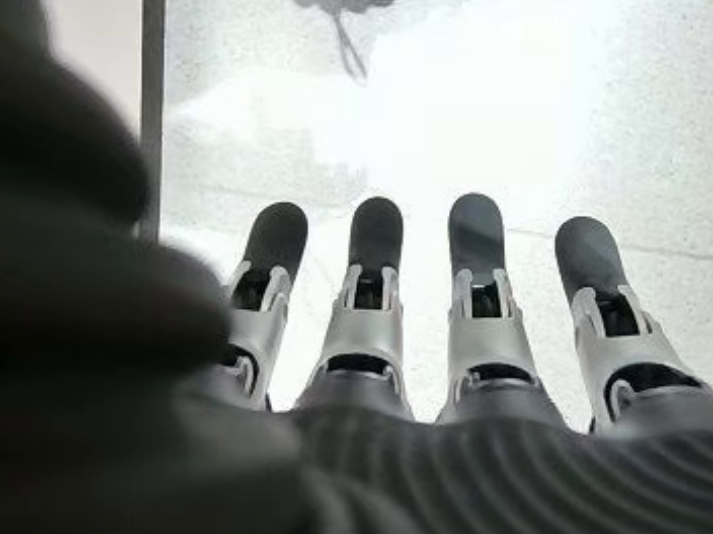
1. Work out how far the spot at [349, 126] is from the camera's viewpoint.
53.6 centimeters.
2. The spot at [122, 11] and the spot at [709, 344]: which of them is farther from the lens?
The spot at [709, 344].
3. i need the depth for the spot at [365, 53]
51.6 centimeters.
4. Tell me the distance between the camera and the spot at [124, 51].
44.1 centimeters.
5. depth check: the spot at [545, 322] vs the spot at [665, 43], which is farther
The spot at [545, 322].
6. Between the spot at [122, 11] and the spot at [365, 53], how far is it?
19.7 centimeters.
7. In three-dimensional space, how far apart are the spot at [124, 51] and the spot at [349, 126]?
19.3 centimeters.
